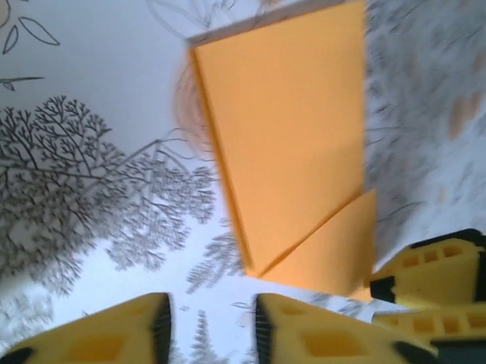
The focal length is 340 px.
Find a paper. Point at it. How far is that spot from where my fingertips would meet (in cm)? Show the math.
Where the fingertips would meet: at (213, 308), depth ≈ 9.4 cm
Paper: at (292, 129), depth ≈ 15.8 cm
Forward = object depth − fingertip depth = 15.8 − 9.4 = 6.4 cm
Right of the fingertips ≈ 3.8 cm
Down from the fingertips ≈ -5.9 cm
Distance = √(forward² + right² + down²) = √(6.4² + 3.8² + (-5.9)²) = 9.5 cm
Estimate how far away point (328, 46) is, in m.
0.16
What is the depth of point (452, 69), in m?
0.26
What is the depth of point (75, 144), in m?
0.10
